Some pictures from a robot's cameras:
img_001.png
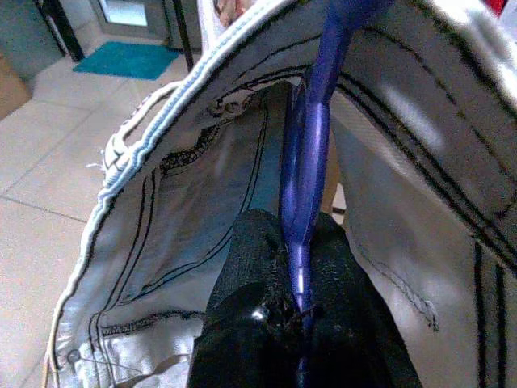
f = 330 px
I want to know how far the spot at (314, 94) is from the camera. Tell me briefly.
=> Somewhere near 6.6 cm.
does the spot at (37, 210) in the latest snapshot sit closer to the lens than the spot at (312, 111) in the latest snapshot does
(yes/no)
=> no
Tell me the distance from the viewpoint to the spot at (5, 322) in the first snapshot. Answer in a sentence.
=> It's about 83.9 cm away.
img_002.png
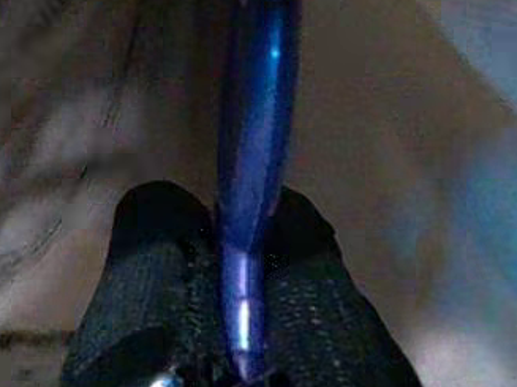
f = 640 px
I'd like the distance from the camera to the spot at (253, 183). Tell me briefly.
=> Roughly 6.9 cm from the viewpoint.
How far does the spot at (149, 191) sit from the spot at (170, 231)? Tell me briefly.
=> Close to 1.0 cm.
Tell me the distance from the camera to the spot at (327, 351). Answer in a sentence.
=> I'd say 6.3 cm.
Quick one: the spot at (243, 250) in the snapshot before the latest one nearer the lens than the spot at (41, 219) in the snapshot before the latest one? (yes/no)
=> yes
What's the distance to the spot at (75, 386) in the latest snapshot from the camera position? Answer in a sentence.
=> The depth is 6.2 cm.
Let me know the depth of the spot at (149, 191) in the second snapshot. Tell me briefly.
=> Approximately 8.1 cm.
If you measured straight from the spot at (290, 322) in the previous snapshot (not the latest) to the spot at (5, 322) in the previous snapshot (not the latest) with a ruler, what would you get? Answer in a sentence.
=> That's roughly 107.3 cm.
